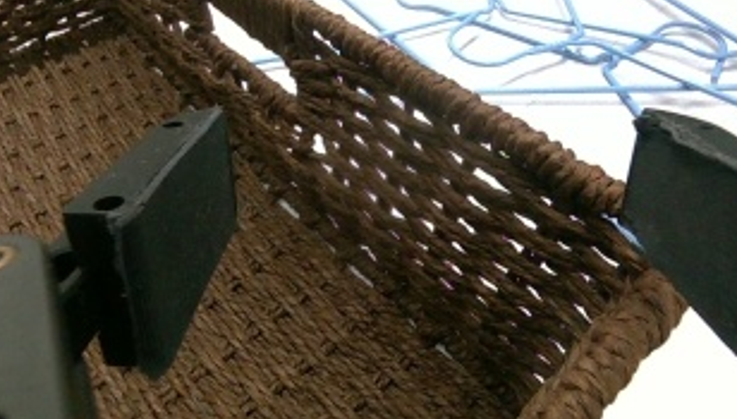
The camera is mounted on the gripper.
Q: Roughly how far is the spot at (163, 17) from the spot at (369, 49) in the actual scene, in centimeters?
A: ~17.5 centimeters
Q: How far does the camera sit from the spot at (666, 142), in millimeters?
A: ~87 millimeters
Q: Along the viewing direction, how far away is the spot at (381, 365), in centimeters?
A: ~21.1 centimeters
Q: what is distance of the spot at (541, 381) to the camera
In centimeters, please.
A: ~17.6 centimeters
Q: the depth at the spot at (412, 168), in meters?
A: ~0.173 meters
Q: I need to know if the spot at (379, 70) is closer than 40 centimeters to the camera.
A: yes
